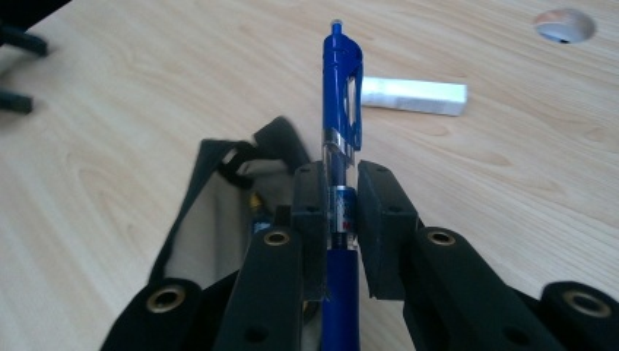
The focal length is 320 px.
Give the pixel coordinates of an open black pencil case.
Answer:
(219, 220)

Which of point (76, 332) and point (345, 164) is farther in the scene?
point (76, 332)

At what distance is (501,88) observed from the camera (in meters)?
0.271

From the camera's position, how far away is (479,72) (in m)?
0.282

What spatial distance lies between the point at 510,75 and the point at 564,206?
0.407 ft

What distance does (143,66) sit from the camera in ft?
1.167

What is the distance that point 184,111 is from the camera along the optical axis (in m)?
0.312

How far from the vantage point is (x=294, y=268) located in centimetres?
6.3

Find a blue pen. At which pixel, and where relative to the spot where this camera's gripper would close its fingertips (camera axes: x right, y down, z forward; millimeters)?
(340, 146), offset (2, -16, -4)

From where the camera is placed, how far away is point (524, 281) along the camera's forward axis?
0.656ft

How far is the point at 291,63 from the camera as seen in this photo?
0.322m

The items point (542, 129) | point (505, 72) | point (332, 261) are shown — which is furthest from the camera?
point (505, 72)

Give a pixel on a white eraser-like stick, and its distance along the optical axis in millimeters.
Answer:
(415, 95), 257 millimeters

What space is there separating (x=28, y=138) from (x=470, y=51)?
1.484 feet

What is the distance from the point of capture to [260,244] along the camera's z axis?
0.070 metres

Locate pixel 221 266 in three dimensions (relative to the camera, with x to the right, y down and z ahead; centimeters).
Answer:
(-6.4, 6.7, 23.2)

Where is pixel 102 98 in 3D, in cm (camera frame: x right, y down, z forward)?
(-22.3, -8.2, 34.0)

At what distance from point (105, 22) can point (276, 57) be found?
25.7 centimetres

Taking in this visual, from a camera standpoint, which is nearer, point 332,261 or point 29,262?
point 332,261

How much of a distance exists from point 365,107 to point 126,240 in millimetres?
230
